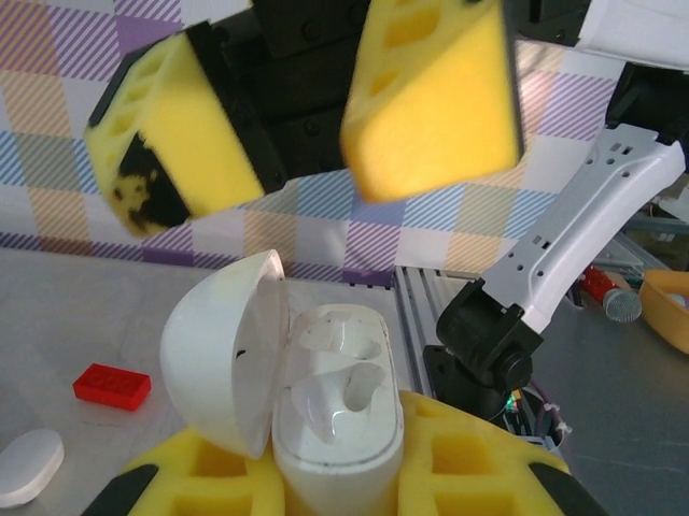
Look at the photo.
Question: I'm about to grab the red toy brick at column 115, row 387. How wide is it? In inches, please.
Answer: 1.4

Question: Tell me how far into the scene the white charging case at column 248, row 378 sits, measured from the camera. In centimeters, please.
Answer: 6.3

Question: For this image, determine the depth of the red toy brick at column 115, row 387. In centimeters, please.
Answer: 41.5

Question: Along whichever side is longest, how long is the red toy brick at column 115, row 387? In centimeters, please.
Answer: 6.8

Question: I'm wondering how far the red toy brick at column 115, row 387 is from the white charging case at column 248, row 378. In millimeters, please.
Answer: 423

